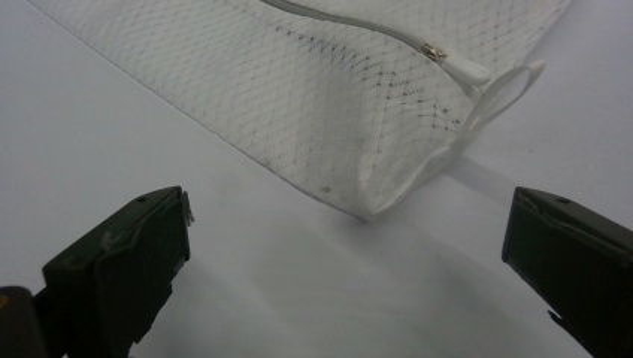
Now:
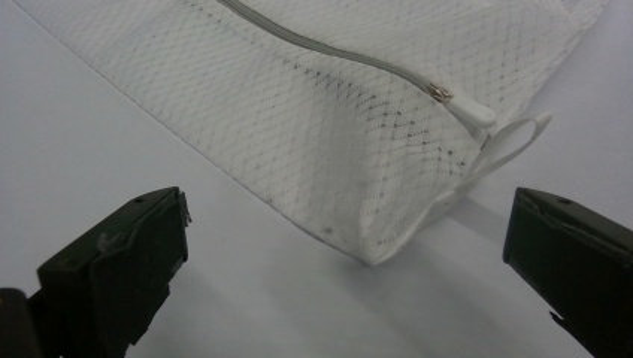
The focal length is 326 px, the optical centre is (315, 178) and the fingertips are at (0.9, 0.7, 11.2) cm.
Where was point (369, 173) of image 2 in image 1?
[366, 130]
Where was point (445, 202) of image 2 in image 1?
[441, 157]
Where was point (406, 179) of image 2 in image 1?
[403, 134]
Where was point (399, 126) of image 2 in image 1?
[394, 85]
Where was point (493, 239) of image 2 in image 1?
[489, 195]
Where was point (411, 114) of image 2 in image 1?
[405, 73]
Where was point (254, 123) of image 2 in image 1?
[249, 89]
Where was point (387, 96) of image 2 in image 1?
[381, 56]
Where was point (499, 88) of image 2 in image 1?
[493, 49]
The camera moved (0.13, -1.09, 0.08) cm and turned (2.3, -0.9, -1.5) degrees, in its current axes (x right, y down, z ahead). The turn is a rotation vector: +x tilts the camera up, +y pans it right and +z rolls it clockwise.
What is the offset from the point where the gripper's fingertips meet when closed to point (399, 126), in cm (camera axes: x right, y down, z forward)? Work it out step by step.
Same point in image 1: (394, 85)
Lens distortion: small
With the camera's turn undone = (394, 85) rotated by (-2.3, 0.9, 1.5) degrees = (401, 101)
Shift in y = 101 - 126 = -25 px
Pixels from centre = 101 - 178 = -77 px
Depth = (focal length * move down - pixels from centre * move ahead) / shift = (326 * (-1.09) - (-77) * 0.08) / (-25) = (-355.34 - (-6.16)) / (-25) = -349.18 / (-25) = 14.0 cm
Right of the camera = (x - centre x) * depth / focal length = (399 - 315) * 14.0 / 326 = 3.6 cm
Down from the camera = (y - centre y) * depth / focal length = (126 - 178) * 14.0 / 326 = -2.2 cm
From the fingertips = (right, down, depth) - fingertips = (3.6, -2.2, 14.0) - (0.9, 0.7, 11.2) = (2.7, -2.9, 2.8) cm
Is that point where the fingertips would close? no
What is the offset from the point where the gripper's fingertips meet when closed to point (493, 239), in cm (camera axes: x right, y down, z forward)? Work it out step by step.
Same point in image 1: (489, 195)
Lens distortion: small
With the camera's turn undone = (489, 195) rotated by (-2.3, 0.9, 1.5) degrees = (496, 213)
Shift in y = 213 - 239 = -26 px
Pixels from centre = 213 - 178 = 35 px
Depth = (focal length * move down - pixels from centre * move ahead) / shift = (326 * (-1.09) - 35 * 0.08) / (-26) = (-355.34 - 2.8) / (-26) = -358.14 / (-26) = 13.8 cm
Right of the camera = (x - centre x) * depth / focal length = (493 - 315) * 13.8 / 326 = 7.5 cm
Down from the camera = (y - centre y) * depth / focal length = (239 - 178) * 13.8 / 326 = 2.6 cm
From the fingertips = (right, down, depth) - fingertips = (7.5, 2.6, 13.8) - (0.9, 0.7, 11.2) = (6.6, 1.9, 2.6) cm
Is that point where the fingertips would close? no
